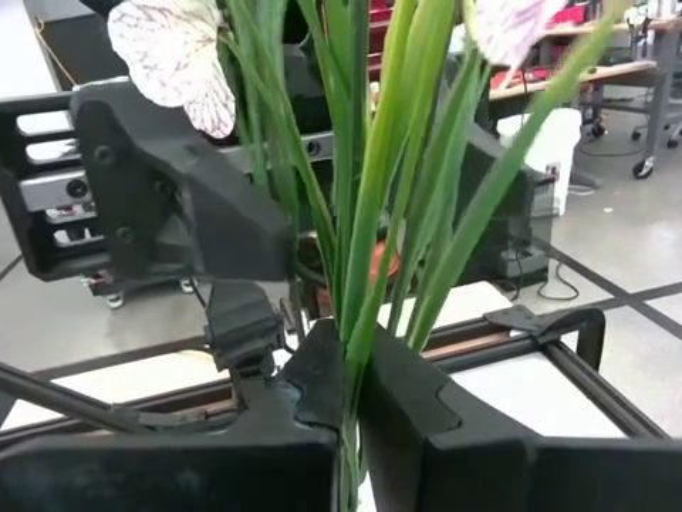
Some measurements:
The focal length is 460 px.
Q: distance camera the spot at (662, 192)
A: 294 cm
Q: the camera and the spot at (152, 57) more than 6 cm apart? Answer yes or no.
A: yes
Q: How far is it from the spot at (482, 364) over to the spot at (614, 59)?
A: 332 cm
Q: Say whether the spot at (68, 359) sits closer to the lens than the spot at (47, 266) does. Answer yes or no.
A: no
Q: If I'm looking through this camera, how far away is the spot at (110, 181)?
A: 13 cm
